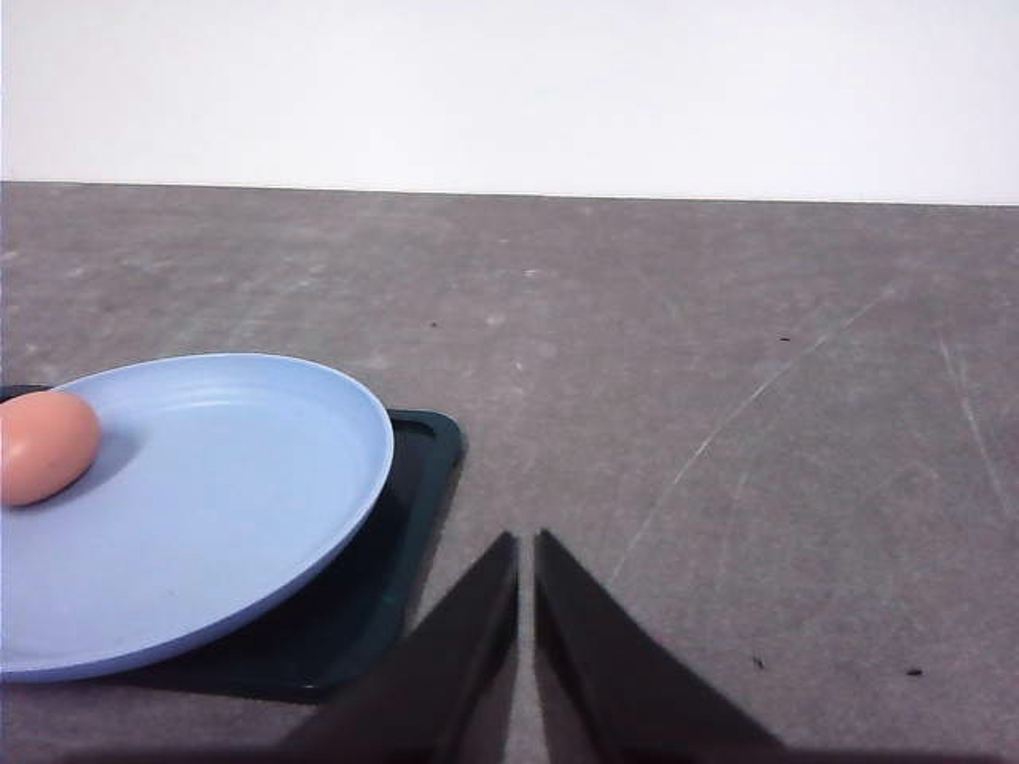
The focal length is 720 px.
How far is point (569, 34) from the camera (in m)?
0.64
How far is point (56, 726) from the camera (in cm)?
23.3
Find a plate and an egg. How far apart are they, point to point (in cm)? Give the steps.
Plate: at (239, 468), depth ~ 33.5 cm
Egg: at (48, 428), depth ~ 30.9 cm
Gap in the image plane ~ 7.4 cm
Depth gap = 33.5 - 30.9 = 2.6 cm
Total distance = sqrt(gap in the image plane**2 + depth gap**2) = sqrt(7.4**2 + 2.6**2) = 7.8 cm
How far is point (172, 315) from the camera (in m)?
0.49
